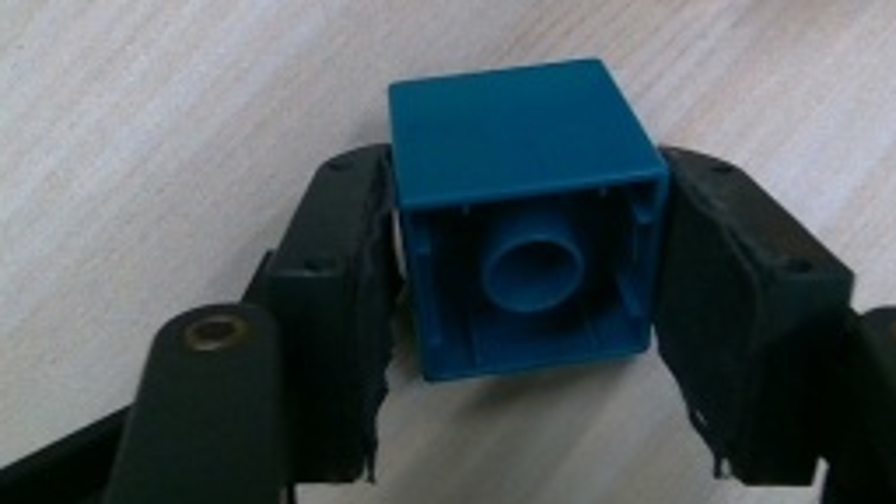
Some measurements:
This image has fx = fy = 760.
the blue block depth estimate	0.08 metres
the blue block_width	0.03 metres
